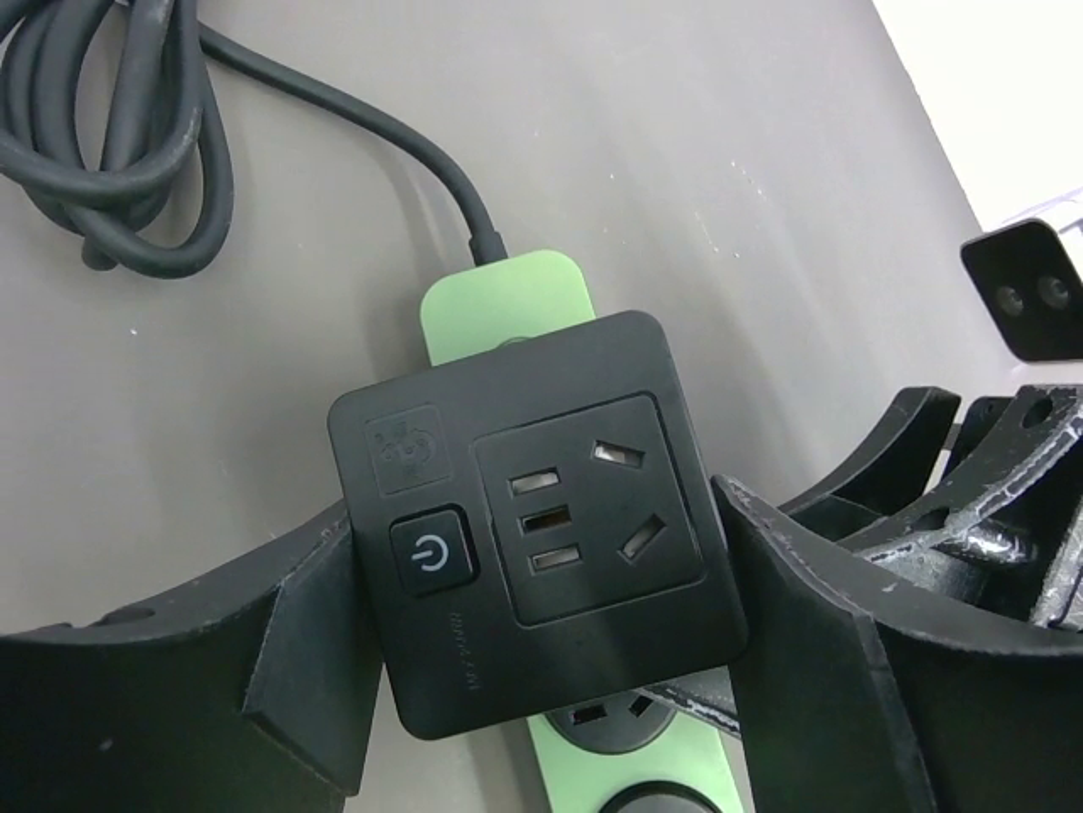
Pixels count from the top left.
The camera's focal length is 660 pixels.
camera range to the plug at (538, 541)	10.6 centimetres.
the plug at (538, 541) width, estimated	5.7 centimetres.
